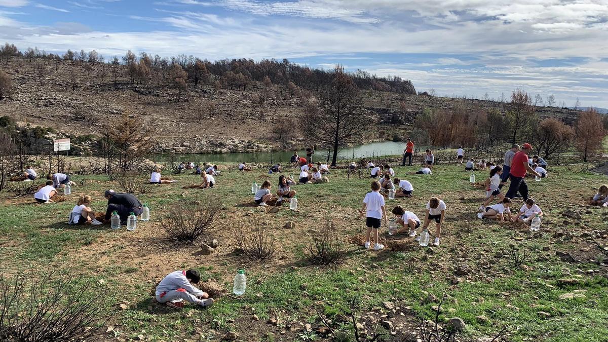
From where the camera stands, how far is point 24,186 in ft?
37.8

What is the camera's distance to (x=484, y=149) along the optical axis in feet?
104

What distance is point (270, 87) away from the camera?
256 feet

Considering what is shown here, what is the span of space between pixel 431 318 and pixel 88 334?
3807 mm

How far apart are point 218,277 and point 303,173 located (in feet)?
28.8

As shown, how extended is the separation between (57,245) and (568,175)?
17.4 m

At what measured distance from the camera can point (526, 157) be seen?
29.7ft

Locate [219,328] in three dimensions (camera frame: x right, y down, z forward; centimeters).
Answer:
(-98, 183, 428)

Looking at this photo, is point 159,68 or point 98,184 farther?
point 159,68

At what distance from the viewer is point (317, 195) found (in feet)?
36.9

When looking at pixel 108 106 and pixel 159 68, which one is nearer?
pixel 108 106

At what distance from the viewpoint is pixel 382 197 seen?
264 inches

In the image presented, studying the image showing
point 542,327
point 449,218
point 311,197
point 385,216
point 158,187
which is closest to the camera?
point 542,327

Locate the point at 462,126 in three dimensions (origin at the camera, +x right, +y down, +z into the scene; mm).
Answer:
(17861, -5030, 41656)

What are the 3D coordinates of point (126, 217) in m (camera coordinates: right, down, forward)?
(-3.79, 0.99, 7.88)

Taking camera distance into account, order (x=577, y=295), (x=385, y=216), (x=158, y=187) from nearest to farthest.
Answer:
1. (x=577, y=295)
2. (x=385, y=216)
3. (x=158, y=187)

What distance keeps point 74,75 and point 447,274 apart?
221ft

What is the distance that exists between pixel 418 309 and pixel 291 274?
6.45ft

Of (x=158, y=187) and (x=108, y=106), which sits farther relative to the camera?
(x=108, y=106)

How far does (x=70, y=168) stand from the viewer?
58.4ft

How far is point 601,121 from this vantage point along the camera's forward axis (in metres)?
29.0

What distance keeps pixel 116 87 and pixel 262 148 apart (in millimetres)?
28795

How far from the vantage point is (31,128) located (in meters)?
30.5
